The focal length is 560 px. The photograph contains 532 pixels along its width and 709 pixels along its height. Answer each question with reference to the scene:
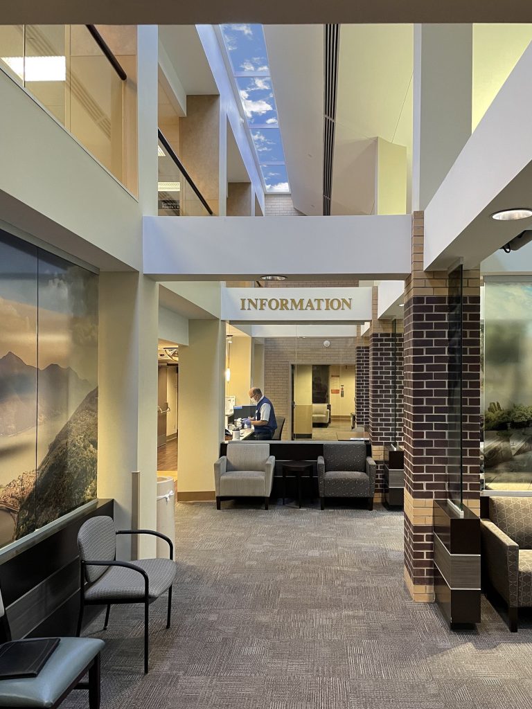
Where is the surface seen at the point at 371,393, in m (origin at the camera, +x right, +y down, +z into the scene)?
(1.68, 0.62, 8.84)

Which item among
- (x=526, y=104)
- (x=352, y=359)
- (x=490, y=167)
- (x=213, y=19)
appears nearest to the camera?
(x=213, y=19)

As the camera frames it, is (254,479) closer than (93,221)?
No

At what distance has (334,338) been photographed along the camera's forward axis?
14.1 meters

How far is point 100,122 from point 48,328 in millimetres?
1528

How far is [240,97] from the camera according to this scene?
9.53m

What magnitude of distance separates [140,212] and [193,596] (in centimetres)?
314

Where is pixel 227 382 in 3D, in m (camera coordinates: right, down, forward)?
(-0.97, 0.71, 14.04)

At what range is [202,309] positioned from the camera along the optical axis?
7.00 metres

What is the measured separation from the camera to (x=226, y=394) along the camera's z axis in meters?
14.1

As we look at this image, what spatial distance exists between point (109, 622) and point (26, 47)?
143 inches

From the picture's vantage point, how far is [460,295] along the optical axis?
409 cm

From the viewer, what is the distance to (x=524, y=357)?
5.64 metres

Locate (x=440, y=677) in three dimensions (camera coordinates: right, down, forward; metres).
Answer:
(1.01, 1.87, 3.21)

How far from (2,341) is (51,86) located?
1.44m

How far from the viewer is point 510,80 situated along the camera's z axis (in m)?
2.33

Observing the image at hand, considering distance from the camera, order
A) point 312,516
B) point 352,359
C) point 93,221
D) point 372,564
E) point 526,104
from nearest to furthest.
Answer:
point 526,104 < point 93,221 < point 372,564 < point 312,516 < point 352,359

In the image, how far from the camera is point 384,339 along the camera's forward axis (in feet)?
28.5

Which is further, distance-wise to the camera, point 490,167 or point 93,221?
point 93,221

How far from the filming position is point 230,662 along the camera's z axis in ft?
11.1

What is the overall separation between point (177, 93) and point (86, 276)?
420 cm

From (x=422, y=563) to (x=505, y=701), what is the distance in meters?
1.39

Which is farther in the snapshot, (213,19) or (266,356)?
(266,356)
